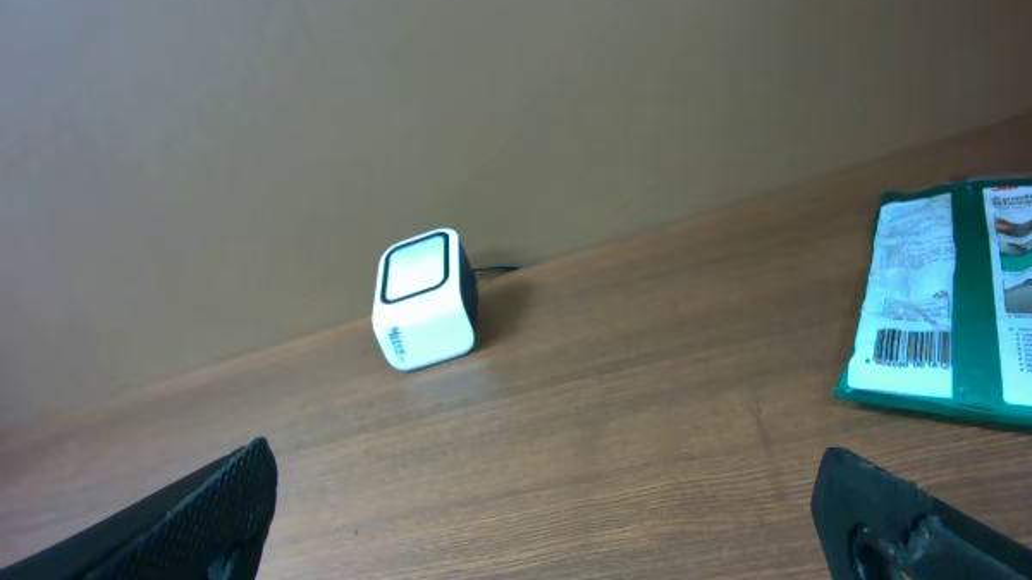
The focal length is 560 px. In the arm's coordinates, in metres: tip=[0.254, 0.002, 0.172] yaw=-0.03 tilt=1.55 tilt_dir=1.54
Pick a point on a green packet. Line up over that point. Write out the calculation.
Green packet: at (976, 346)
Spot straight below the gripper: below the picture
Gap right in the picture ≈ 0.190 m
Gap up in the picture ≈ 0.183 m
Picture right, in the arm's axes = (cos(yaw), sin(yaw)) = (cos(-0.03), sin(-0.03)) = (1.000, -0.030)
Picture up, in the arm's axes = (-sin(yaw), cos(yaw)) = (0.030, 1.000)
Move = gap right × picture right + gap up × picture up = 0.190 × (1.000, -0.030) + 0.183 × (0.030, 1.000) = (0.195, 0.177) m
Goal = tip + move = (0.254, 0.002) + (0.195, 0.177) = (0.449, 0.179) m
Distance to move = √(0.195² + 0.177²) = 0.263 m
Already lined up (within 0.02 m)? 0.263 ≥ 0.02, so no
